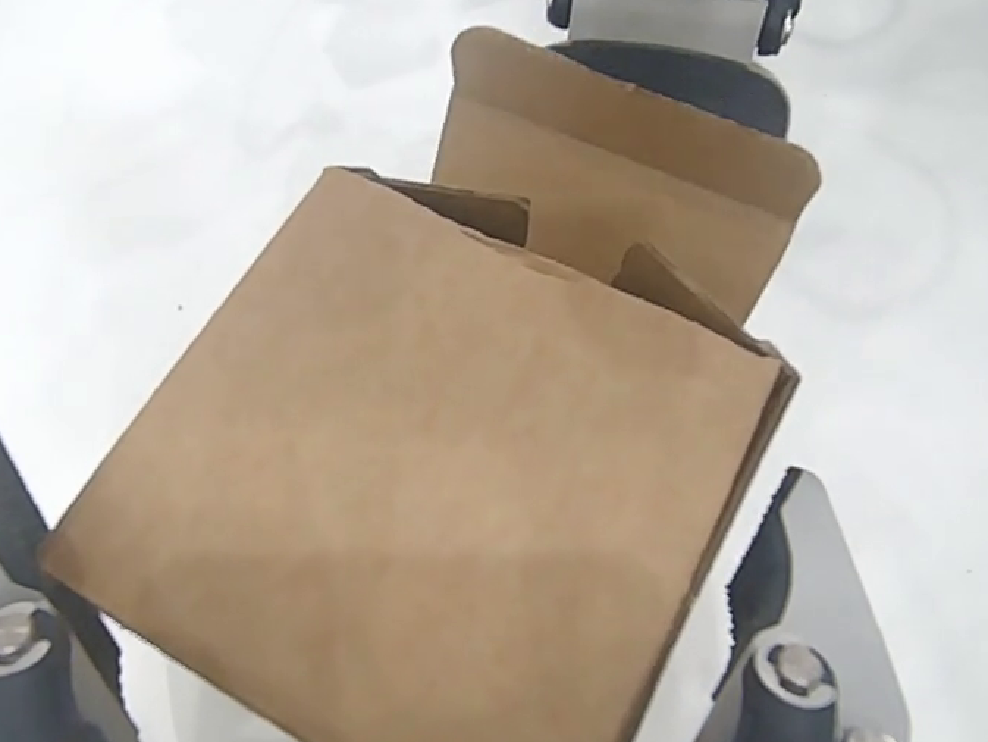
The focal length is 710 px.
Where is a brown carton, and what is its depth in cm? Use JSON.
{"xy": [466, 420], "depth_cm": 10.0}
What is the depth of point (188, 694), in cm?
16.3
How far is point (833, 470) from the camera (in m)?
0.181
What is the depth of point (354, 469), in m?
0.095
